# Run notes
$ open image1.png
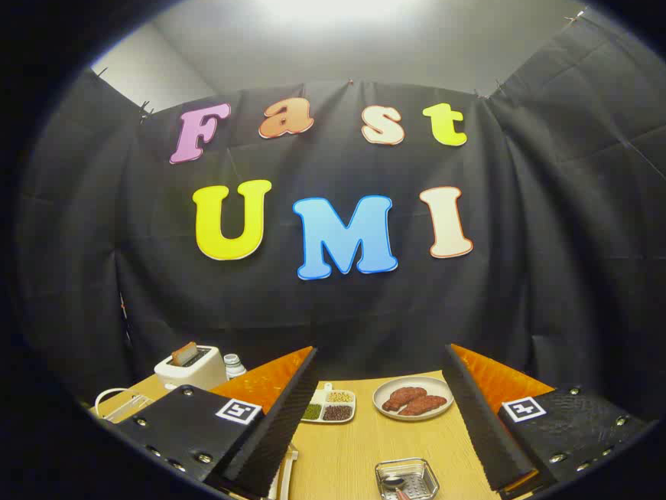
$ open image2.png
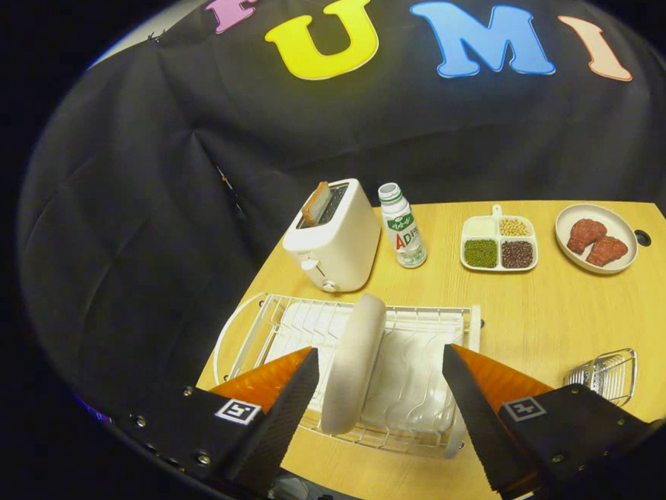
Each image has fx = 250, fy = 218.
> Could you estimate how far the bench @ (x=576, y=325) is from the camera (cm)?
23 cm
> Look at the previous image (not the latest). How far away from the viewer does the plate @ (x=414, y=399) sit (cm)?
47 cm
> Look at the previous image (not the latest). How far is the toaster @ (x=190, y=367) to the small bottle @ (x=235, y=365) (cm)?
12 cm
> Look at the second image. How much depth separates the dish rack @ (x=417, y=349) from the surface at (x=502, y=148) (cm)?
16 cm
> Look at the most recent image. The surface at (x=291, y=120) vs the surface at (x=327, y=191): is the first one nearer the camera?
No
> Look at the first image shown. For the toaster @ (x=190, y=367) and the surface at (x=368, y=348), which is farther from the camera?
The surface at (x=368, y=348)
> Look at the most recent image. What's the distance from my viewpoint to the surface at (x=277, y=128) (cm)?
63 cm
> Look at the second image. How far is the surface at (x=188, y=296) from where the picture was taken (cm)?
71 cm
